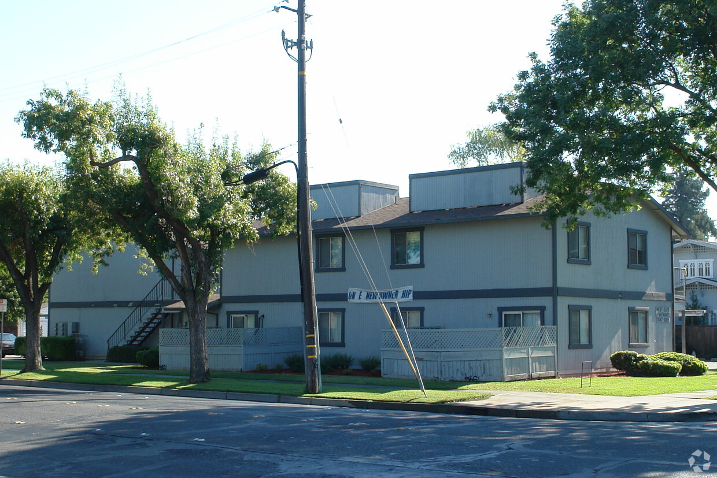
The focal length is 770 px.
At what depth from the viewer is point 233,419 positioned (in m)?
14.5

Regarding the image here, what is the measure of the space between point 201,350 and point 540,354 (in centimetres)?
1085

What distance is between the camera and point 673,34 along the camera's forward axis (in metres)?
19.7

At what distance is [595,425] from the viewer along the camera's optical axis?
14.3m

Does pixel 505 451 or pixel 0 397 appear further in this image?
pixel 0 397

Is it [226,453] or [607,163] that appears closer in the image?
[226,453]

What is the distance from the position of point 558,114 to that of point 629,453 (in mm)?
12170

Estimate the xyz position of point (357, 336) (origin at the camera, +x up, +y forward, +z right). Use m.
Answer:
(-3.75, 29.58, -0.06)

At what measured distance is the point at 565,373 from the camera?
2600cm

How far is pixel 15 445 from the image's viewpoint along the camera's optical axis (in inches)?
458

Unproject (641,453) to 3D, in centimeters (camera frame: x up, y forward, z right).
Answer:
(-285, 1025, 377)

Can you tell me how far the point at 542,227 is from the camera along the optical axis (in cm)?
2528

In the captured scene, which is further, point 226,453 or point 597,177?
point 597,177

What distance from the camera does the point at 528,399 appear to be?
18656mm

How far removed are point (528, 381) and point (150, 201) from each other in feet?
41.9

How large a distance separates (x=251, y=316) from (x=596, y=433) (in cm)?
2219

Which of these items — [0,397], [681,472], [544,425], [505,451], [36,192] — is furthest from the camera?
[36,192]

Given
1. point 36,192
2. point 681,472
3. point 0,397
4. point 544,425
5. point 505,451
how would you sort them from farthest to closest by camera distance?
point 36,192, point 0,397, point 544,425, point 505,451, point 681,472

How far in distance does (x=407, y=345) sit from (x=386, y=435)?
12413 mm

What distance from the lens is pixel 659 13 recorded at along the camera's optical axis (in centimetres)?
1992

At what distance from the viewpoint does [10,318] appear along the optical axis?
174 feet

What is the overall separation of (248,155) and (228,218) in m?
4.36

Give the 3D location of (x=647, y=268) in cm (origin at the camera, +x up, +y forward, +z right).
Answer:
(-117, 3048, 1143)
